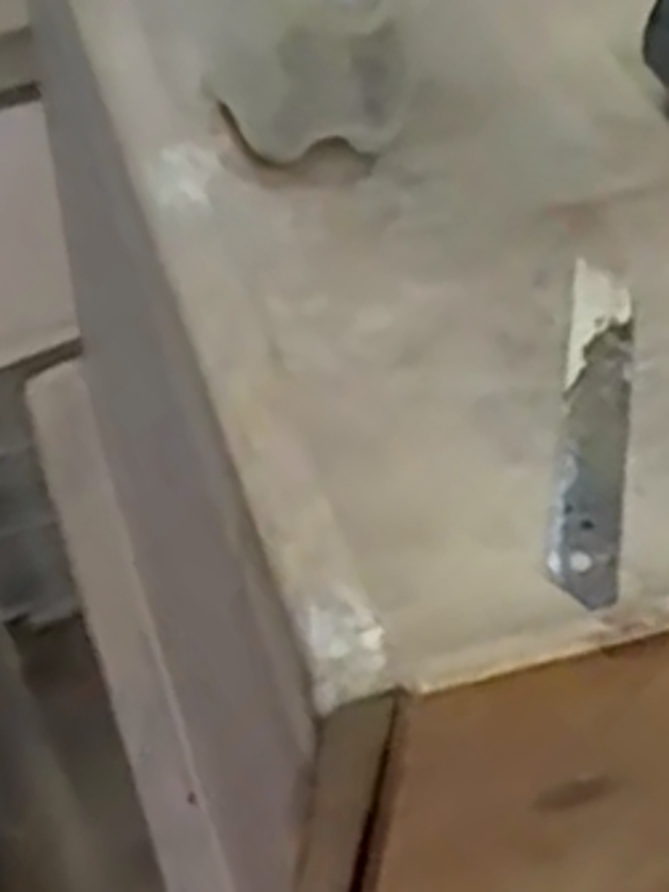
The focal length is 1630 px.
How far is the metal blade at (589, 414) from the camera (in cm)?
43.0
